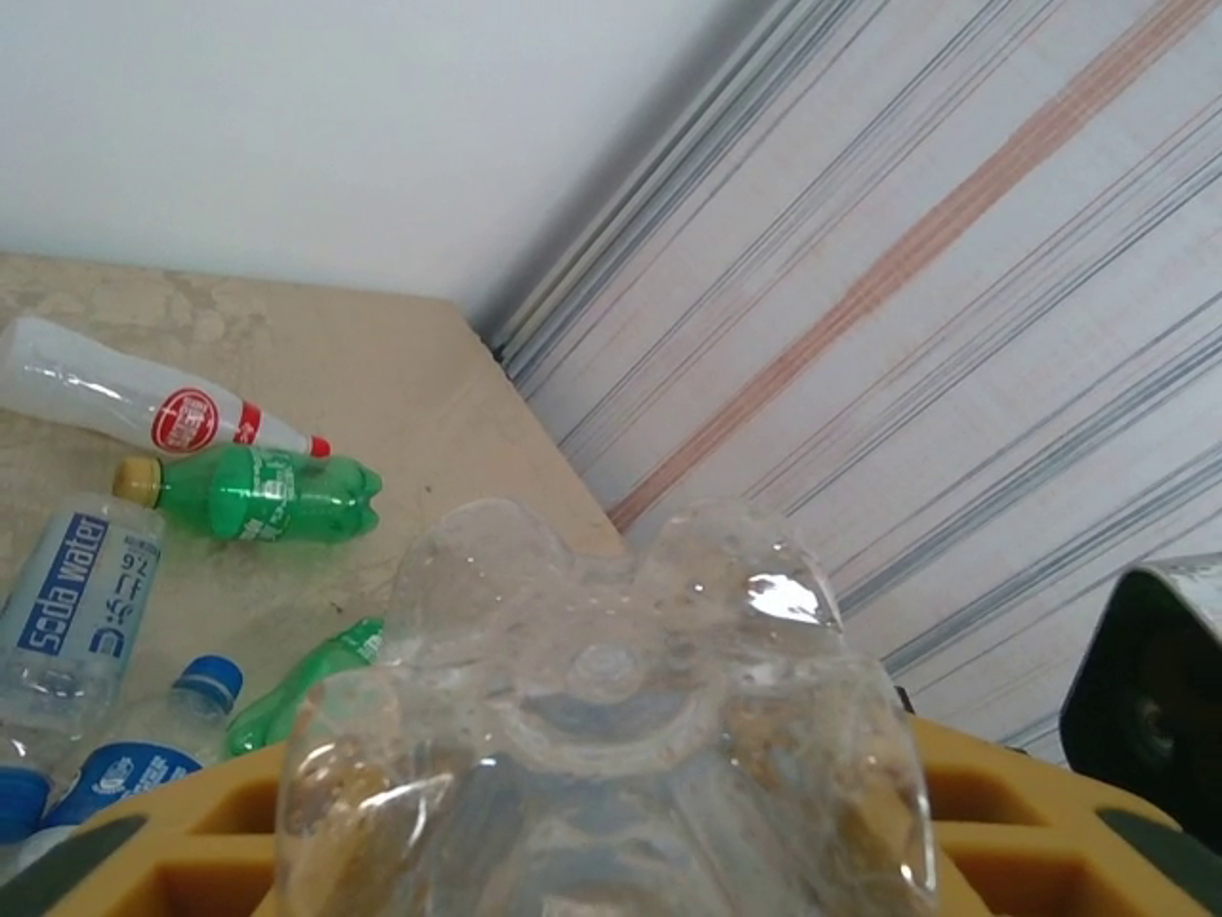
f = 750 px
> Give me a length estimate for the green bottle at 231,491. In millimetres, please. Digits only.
154
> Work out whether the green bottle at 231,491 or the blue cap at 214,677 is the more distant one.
green bottle
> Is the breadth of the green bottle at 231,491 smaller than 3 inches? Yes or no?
yes
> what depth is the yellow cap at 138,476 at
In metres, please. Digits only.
0.421
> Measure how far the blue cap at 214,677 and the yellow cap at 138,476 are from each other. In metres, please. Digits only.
0.126
